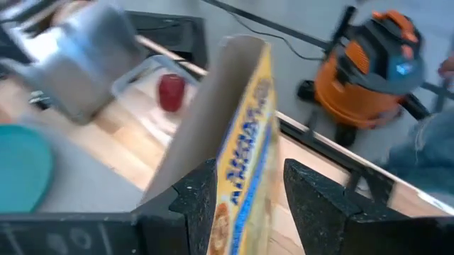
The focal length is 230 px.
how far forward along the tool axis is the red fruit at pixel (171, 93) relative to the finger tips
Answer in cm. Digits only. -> 38.7
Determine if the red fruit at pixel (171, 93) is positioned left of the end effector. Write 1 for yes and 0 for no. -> 1
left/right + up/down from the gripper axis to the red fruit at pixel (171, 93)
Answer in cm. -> left 13.8, down 4.4
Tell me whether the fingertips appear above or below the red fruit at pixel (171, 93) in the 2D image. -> below
